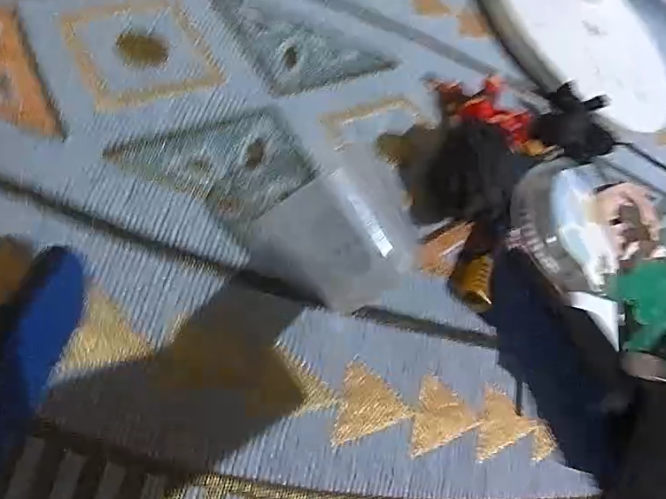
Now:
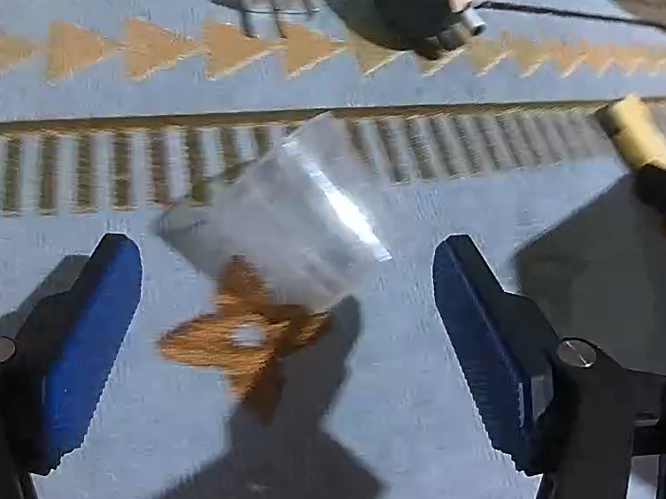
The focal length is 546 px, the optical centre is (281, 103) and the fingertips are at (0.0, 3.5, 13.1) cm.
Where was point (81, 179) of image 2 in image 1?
out of view
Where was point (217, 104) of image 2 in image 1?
[473, 490]
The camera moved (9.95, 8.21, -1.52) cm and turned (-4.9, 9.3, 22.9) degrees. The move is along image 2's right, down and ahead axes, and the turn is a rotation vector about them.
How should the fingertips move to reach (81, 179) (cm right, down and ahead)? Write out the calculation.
Match in image 1: out of view, so can't triangulate
Depth by eye ≈ 14.2 cm
Right of the camera ≈ -5.5 cm
Down from the camera ≈ 2.1 cm
Offset = (right, down, depth) - fingertips = (-5.5, 2.1, 14.2) - (0.0, 3.5, 13.1) = (-5.5, -1.4, 1.1) cm
If I closed now, would that point be between the fingertips? no
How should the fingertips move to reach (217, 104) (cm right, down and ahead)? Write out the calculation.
Match in image 1: (473, 490)
Lens distortion: too large to triangulate
Depth by eye ≈ 16.9 cm
Right of the camera = (x - centre x) × depth / focal length = (217 - 281) × 16.9 / 546 = -2.0 cm
Down from the camera = (y - centre y) × depth / focal length = (104 - 103) × 16.9 / 546 = 0.0 cm
Offset = (right, down, depth) - fingertips = (-2.0, 0.0, 16.9) - (0.0, 3.5, 13.1) = (-2.0, -3.5, 3.8) cm
If I closed now, would that point be between the fingertips? no
